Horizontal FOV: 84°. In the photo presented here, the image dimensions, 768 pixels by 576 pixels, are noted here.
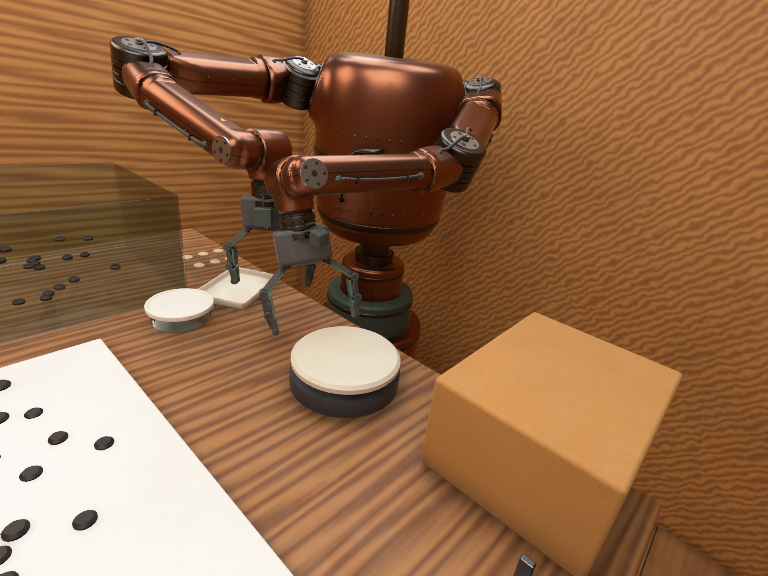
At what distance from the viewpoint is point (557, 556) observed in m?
0.458

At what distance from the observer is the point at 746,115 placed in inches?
39.71

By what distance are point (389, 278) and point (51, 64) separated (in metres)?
1.244

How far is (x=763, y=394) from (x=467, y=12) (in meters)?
1.412

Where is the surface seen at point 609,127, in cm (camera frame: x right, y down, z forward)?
(63.7, -45.3, 120.5)

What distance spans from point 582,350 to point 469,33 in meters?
1.226

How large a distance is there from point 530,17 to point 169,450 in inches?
56.47

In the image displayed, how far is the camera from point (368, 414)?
641 mm

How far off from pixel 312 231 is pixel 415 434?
351 millimetres

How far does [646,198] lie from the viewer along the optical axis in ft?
3.899

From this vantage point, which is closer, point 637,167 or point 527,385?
point 527,385

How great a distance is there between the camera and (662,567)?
1.275 metres

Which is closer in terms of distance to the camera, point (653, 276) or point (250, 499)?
point (250, 499)

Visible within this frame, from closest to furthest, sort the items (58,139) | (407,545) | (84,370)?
(407,545) → (84,370) → (58,139)

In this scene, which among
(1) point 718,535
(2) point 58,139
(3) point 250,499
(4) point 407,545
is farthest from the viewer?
(2) point 58,139

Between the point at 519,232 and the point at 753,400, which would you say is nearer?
the point at 753,400

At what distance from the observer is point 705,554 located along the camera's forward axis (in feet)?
4.341

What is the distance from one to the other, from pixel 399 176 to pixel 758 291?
99.5cm

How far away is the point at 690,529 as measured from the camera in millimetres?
1334

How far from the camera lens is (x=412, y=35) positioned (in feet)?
5.094

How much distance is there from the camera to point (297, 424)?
0.613 metres

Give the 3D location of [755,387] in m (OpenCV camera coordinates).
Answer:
(0.983, 0.263, 1.130)

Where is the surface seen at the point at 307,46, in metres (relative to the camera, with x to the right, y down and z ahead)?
(-0.345, -1.089, 1.926)
